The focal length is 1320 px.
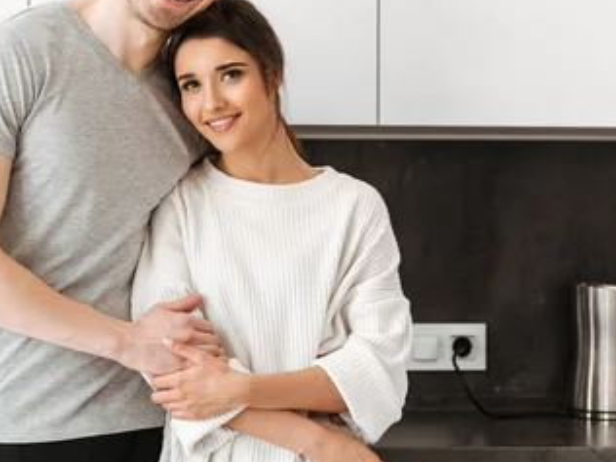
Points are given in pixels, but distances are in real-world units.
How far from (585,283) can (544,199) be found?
0.17 m

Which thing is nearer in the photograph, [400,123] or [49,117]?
[49,117]

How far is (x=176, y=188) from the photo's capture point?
5.80 feet

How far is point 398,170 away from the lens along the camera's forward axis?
2458 mm

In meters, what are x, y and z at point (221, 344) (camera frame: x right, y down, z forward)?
(-0.11, 0.14, 1.68)

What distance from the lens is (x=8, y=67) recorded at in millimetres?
1609

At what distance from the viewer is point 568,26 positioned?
2.13 m

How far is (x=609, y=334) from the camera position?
7.63ft

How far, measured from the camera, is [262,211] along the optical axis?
1.73 m

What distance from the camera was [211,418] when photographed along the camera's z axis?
1.63 m

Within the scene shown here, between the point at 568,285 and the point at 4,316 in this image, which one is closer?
the point at 4,316

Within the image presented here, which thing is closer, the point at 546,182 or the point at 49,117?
the point at 49,117

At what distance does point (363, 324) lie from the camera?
1701 mm

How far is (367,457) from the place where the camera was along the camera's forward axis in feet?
5.52

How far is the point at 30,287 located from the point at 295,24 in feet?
2.36

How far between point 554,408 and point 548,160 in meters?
0.46

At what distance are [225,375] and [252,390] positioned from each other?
4cm

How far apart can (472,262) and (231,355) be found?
888 mm

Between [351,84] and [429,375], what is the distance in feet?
2.05

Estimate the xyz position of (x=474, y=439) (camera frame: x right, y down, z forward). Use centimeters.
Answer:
(26, 32, 205)

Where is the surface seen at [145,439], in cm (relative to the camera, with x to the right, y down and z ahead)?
(-22, 28, 175)
